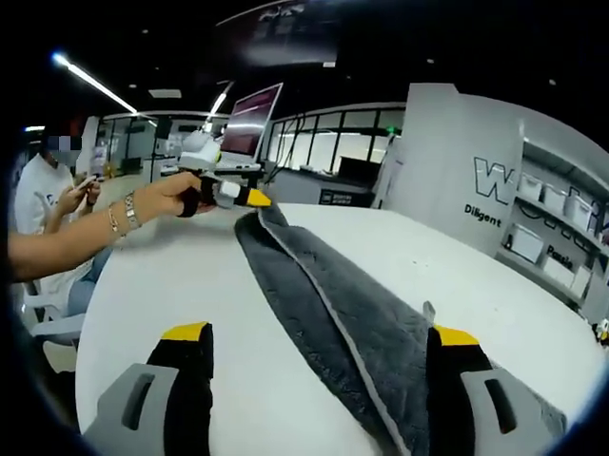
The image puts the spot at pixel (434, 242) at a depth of 26.0 inches.
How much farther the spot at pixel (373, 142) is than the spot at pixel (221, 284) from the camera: 135.4 inches.
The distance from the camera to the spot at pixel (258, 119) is 18.9 inches.
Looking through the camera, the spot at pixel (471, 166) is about 73.2 inches away.
